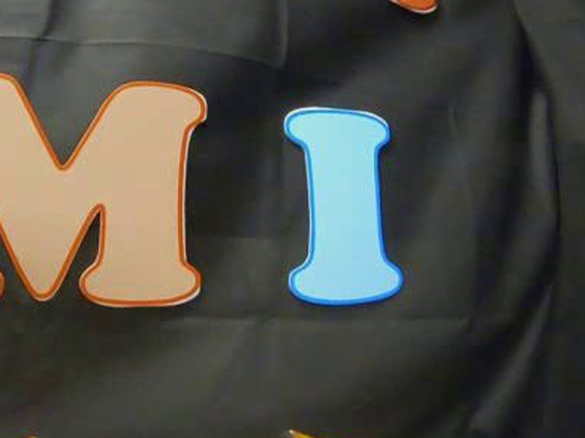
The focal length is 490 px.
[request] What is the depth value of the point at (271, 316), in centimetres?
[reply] 60.0
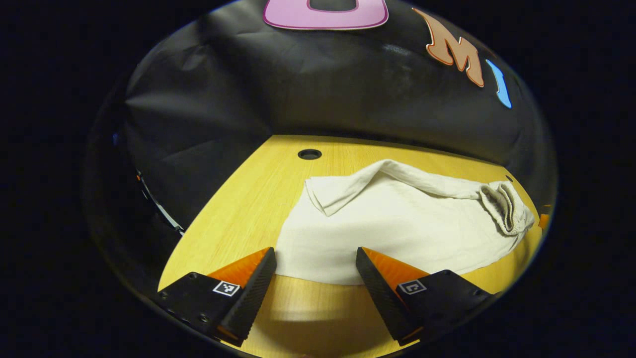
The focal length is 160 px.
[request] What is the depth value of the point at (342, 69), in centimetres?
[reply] 25.1
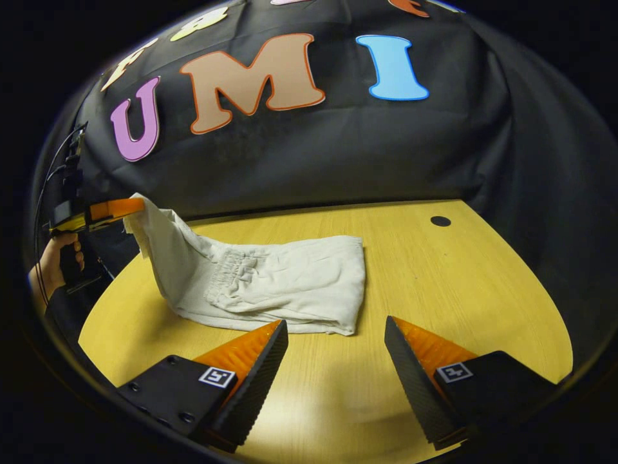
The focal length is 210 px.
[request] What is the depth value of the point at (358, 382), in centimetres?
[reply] 18.4
